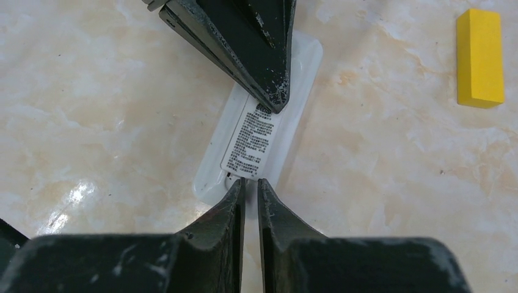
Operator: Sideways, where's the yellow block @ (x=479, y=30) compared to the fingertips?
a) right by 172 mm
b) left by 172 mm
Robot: a
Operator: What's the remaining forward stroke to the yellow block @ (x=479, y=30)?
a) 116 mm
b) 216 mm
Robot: a
